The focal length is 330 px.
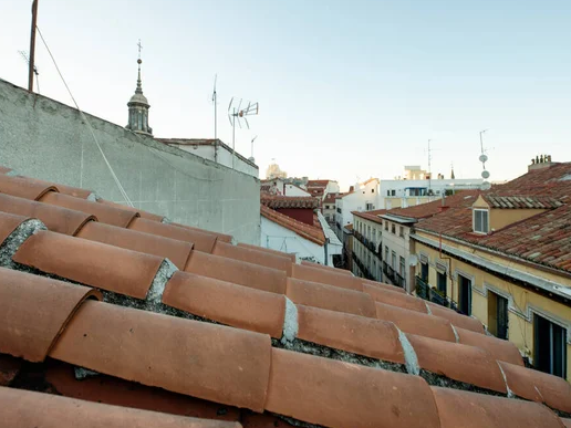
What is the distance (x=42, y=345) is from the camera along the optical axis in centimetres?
96

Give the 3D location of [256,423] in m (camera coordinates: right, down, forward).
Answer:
(-0.09, 0.67, 1.05)

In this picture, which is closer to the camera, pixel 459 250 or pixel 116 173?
pixel 116 173

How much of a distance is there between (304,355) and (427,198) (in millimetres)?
30778

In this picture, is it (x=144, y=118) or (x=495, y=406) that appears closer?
(x=495, y=406)

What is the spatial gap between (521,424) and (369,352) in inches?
24.4

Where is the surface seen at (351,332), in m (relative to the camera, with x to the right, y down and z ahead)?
(0.32, 0.57, 1.58)

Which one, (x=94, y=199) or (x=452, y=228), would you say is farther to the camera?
(x=452, y=228)

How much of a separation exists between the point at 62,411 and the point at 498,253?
381 inches

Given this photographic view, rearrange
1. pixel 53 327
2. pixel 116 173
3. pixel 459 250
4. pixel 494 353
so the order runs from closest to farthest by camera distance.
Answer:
1. pixel 53 327
2. pixel 494 353
3. pixel 116 173
4. pixel 459 250

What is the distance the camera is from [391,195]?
41.1m

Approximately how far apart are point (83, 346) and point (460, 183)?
48188 millimetres

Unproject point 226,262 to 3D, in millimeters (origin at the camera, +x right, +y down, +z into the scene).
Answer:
(-362, 298, 2005)

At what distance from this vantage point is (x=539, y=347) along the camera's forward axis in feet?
24.3

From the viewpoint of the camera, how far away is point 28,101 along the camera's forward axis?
2868 mm

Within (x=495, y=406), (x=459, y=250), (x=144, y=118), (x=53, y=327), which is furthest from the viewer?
(x=144, y=118)

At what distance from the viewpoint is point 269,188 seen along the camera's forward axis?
3273cm

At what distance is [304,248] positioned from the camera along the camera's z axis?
1134cm

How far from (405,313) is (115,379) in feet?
6.21

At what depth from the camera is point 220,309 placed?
1461 millimetres

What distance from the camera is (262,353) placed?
3.61 feet

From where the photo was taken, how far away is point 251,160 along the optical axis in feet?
58.2

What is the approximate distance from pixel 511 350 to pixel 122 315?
111 inches
